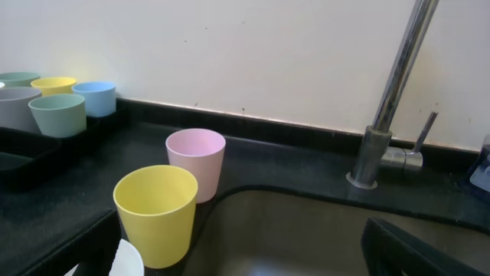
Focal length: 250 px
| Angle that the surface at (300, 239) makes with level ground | 3° |
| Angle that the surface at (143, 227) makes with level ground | 87° |
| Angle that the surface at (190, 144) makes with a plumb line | 17° |
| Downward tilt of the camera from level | 27° |
